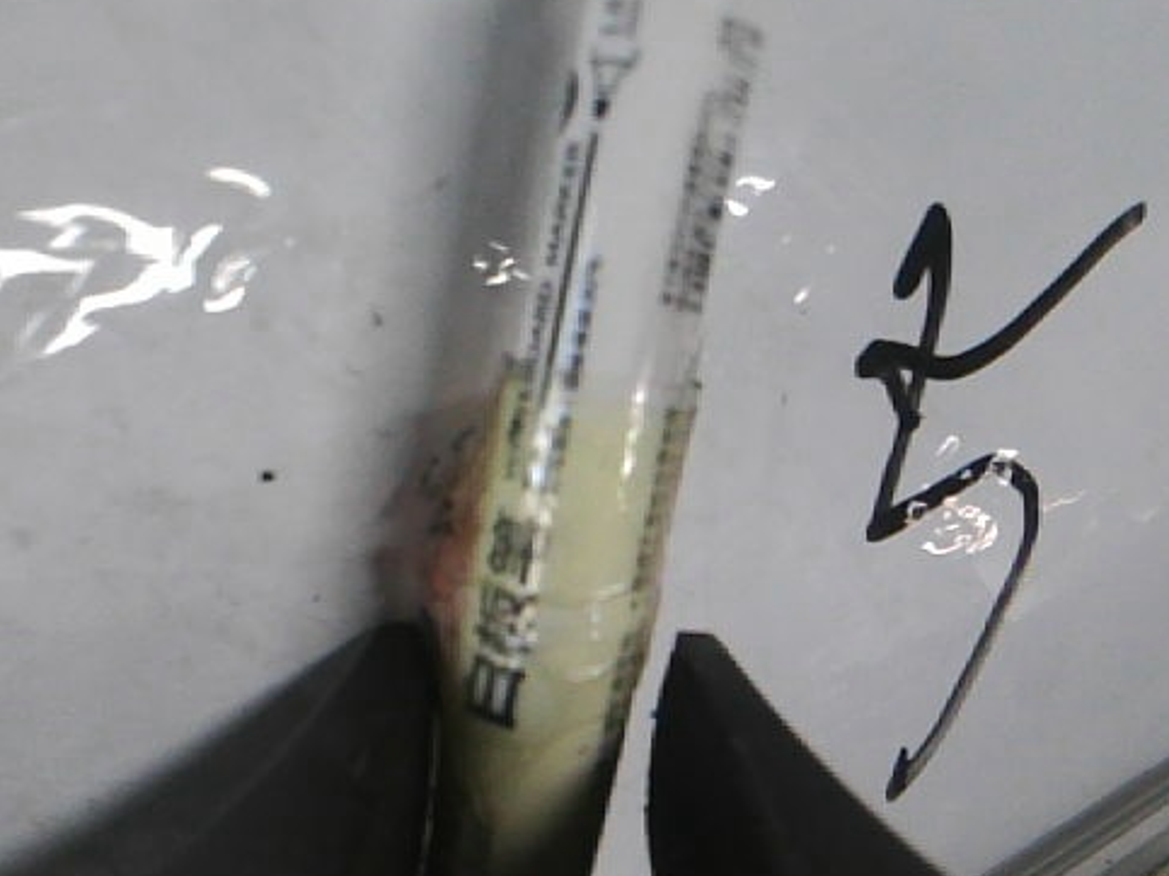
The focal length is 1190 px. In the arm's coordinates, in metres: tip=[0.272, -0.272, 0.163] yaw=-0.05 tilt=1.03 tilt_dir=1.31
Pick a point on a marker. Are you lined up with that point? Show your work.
Marker: pixel (543, 586)
Where the gripper would land, going straight down: (537, 719)
Gap right in the image ≈ -0.010 m
Gap up in the image ≈ 0.000 m
Image right, in the arm's axes = (cos(yaw), sin(yaw)) = (cos(-0.05), sin(-0.05)) = (0.999, -0.050)
Image up, in the arm's axes = (-sin(yaw), cos(yaw)) = (0.050, 0.999)
Move = gap right × image right + gap up × image up = -0.010 × (0.999, -0.050) + 0.000 × (0.050, 0.999) = (-0.010, 0.001) m
Target = tip + move = (0.272, -0.272) + (-0.010, 0.001) = (0.262, -0.271) m
Distance to move = √((-0.010)² + 0.001²) = 0.010 m
Lined up (within 0.02 m)? 0.010 < 0.02, so yes
